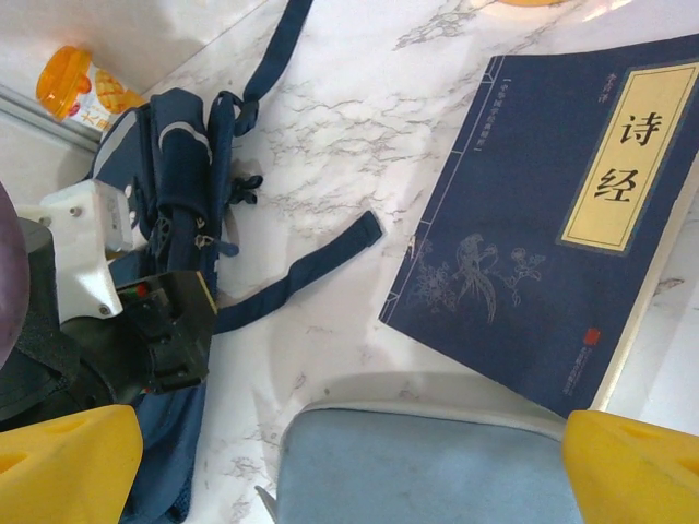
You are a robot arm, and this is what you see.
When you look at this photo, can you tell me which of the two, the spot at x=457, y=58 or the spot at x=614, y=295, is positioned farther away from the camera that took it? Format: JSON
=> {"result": "spot at x=457, y=58"}
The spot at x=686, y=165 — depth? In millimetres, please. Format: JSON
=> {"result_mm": 185}
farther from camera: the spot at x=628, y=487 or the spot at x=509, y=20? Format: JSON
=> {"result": "spot at x=509, y=20"}
